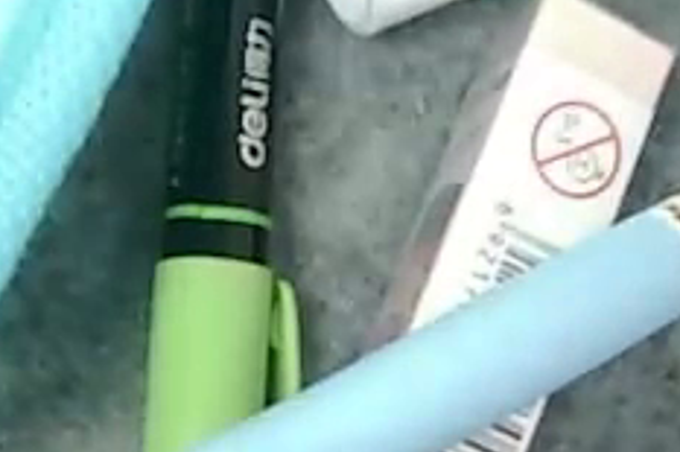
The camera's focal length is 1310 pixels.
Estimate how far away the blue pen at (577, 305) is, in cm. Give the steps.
Actual size: about 1.1 cm
Edges: (551, 258), (608, 360)
Size in pixels = sqrt((608 - 551)^2 + (360 - 258)^2) = 117 px
Depth = focal length * actual size / size in pixels = 1310 * 1.1 / 117 = 12.3 cm
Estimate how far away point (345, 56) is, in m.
0.142
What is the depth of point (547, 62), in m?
0.129
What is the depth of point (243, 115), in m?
0.131
